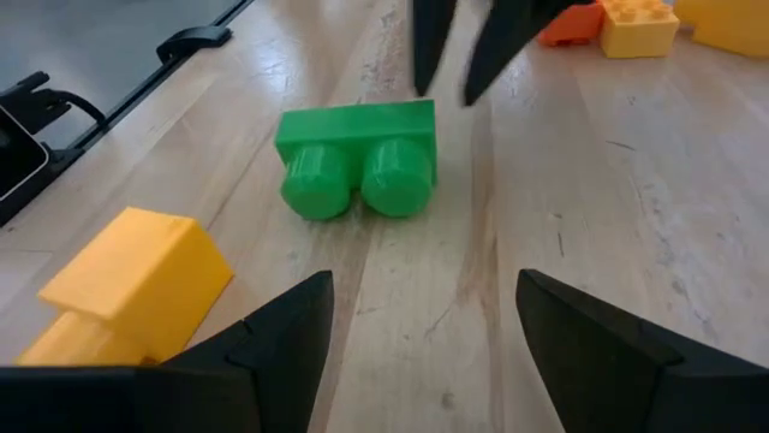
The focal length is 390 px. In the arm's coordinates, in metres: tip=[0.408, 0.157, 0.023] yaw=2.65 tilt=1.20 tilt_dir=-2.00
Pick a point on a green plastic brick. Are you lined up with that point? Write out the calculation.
Green plastic brick: at (356, 146)
Spot straight below the gripper: (430, 326)
Error right in the picture: about -0.020 m
Error up in the picture: about 0.059 m
Picture right, in the arm's axes = (cos(yaw), sin(yaw)) = (cos(2.65), sin(2.65)) = (-0.882, 0.472)
Picture up, in the arm's axes = (-sin(yaw), cos(yaw)) = (-0.472, -0.882)
Move = error right * picture right + error up * picture up = -0.020 * (-0.882, 0.472) + 0.059 * (-0.472, -0.882) = (-0.010, -0.061) m
Goal = tip + move = (0.408, 0.157) + (-0.010, -0.061) = (0.398, 0.096) m
Length of the move = sqrt((-0.010)^2 + (-0.061)^2) = 0.062 m
Lined up (within 0.02 m)? 0.062 >= 0.02, so no
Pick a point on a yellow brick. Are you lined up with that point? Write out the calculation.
Yellow brick: at (642, 23)
Spot straight below the gripper: (430, 326)
Error right in the picture: about 0.132 m
Error up in the picture: about 0.159 m
Picture right, in the arm's axes = (cos(yaw), sin(yaw)) = (cos(2.65), sin(2.65)) = (-0.882, 0.472)
Picture up, in the arm's axes = (-sin(yaw), cos(yaw)) = (-0.472, -0.882)
Move = error right * picture right + error up * picture up = 0.132 * (-0.882, 0.472) + 0.159 * (-0.472, -0.882) = (-0.191, -0.078) m
Goal = tip + move = (0.408, 0.157) + (-0.191, -0.078) = (0.217, 0.079) m
Length of the move = sqrt((-0.191)^2 + (-0.078)^2) = 0.206 m
Lined up (within 0.02 m)? 0.206 >= 0.02, so no
